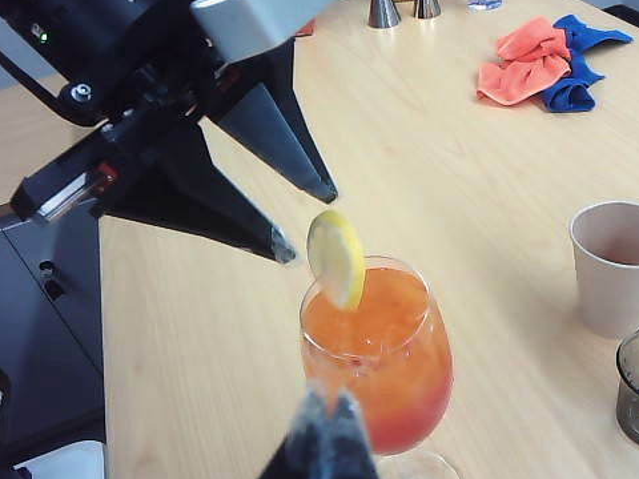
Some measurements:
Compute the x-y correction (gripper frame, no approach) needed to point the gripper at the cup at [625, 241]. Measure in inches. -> 7.6 inches right, then 8.8 inches down.
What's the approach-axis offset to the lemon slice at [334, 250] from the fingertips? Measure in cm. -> 17.7 centimetres.
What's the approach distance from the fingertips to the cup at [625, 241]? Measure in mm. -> 332 millimetres.
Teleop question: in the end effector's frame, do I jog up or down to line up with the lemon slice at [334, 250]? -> Down.
